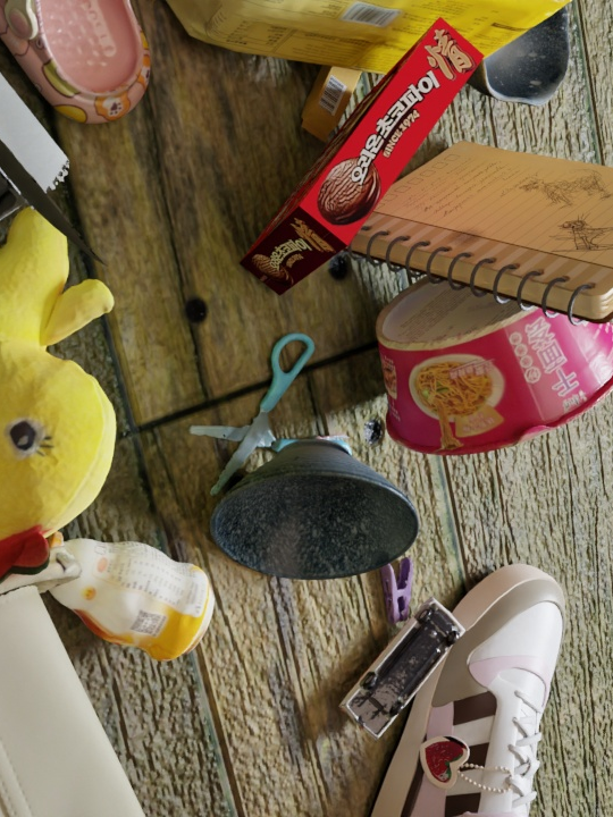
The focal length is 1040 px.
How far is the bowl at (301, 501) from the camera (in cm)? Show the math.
Edge pixels: (211, 517), (418, 517)
Physical span parallel to the image plane ~ 13.9 cm
Span in pixels = 418 - 211 = 207 px
Distance = focal length * physical span / span in pixels = 1040 * 13.9 / 207 = 69.8 cm
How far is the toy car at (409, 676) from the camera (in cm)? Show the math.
Edge pixels: (448, 610), (356, 723)
Physical span parallel to the image plane ~ 11.0 cm
Span in pixels = sqrt((448 - 356)**2 + (723 - 610)**2) = 146 px
Distance = focal length * physical span / span in pixels = 1040 * 11.0 / 146 = 78.4 cm
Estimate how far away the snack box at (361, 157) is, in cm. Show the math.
Edge pixels: (459, 33), (269, 287)
Physical span parallel to the image plane ~ 20.2 cm
Span in pixels = sqrt((459 - 269)**2 + (287 - 33)**2) = 317 px
Distance = focal length * physical span / span in pixels = 1040 * 20.2 / 317 = 66.3 cm
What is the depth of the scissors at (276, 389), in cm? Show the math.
Edge pixels: (209, 493), (349, 446)
Physical span parallel to the image plane ~ 10.3 cm
Span in pixels = sqrt((349 - 209)**2 + (493 - 446)**2) = 148 px
Distance = focal length * physical span / span in pixels = 1040 * 10.3 / 148 = 72.4 cm
